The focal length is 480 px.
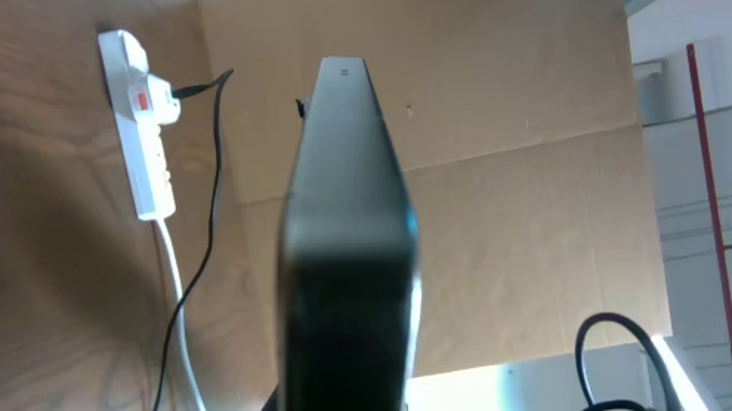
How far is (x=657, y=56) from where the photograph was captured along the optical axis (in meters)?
3.683

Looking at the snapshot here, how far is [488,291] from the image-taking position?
948 mm

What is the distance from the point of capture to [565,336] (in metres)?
0.943

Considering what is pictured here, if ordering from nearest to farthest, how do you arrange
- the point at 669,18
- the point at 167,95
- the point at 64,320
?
1. the point at 64,320
2. the point at 167,95
3. the point at 669,18

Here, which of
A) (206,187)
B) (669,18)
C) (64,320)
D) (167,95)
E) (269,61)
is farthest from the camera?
(669,18)

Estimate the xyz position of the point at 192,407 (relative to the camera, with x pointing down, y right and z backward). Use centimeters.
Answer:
(24.4, -21.0, -55.5)

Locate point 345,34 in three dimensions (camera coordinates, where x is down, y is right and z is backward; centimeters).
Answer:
(-33.0, -4.2, -94.8)

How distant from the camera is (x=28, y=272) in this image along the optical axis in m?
0.327

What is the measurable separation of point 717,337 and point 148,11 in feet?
13.334

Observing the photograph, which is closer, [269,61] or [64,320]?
[64,320]

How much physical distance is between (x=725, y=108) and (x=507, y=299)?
10.994 feet

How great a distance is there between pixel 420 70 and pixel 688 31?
121.11 inches

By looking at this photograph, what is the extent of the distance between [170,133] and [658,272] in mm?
908

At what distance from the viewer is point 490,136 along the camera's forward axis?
94.9 centimetres

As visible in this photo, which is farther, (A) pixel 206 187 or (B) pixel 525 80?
(B) pixel 525 80

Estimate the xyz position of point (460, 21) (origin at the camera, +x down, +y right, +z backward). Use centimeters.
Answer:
(-35.1, 17.8, -94.9)

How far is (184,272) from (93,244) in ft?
0.658

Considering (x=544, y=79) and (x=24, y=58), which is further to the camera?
(x=544, y=79)

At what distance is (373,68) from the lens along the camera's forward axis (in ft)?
3.110

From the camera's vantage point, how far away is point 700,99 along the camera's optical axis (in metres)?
3.454

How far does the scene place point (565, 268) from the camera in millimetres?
947

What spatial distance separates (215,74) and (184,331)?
568mm

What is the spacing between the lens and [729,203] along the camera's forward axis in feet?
11.158
